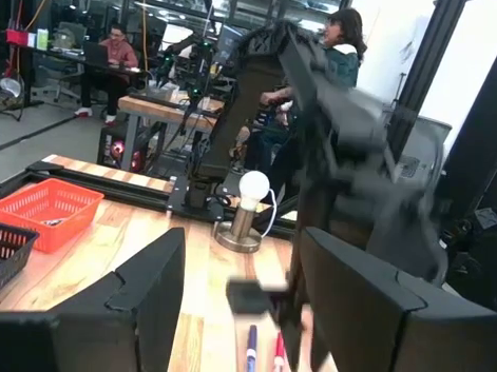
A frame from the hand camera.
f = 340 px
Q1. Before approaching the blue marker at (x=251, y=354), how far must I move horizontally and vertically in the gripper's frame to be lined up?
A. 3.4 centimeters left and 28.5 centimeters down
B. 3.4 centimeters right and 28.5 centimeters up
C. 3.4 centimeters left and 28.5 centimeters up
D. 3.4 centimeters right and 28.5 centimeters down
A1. D

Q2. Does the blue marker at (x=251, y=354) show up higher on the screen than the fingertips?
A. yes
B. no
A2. B

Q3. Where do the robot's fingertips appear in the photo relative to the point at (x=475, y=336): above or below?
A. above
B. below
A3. A

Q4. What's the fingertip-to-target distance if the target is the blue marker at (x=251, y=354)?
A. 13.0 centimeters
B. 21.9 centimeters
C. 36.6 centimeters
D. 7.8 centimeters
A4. C

